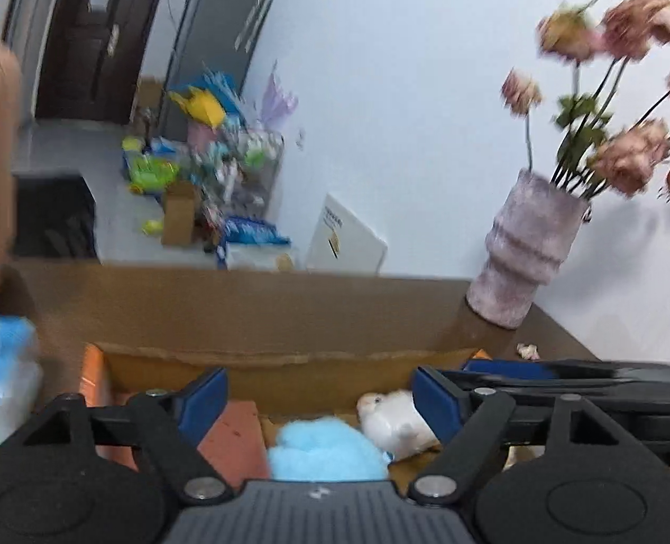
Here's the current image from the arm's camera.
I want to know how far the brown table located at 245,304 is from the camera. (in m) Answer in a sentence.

The distance between the lens and the brown table located at 245,304 is 0.424 meters.

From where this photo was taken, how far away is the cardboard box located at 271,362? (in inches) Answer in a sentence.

Seen from the camera, the cardboard box located at 271,362 lies at a depth of 10.6 inches.

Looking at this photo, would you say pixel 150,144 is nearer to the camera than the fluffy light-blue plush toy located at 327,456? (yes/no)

No

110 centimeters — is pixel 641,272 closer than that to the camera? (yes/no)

Yes

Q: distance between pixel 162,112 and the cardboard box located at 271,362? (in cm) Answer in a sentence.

The straight-line distance between pixel 162,112 and the cardboard box located at 271,362 is 273.6 centimeters.

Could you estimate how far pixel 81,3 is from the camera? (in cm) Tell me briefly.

Pixel 81,3 has a depth from the camera of 272.4 centimeters.

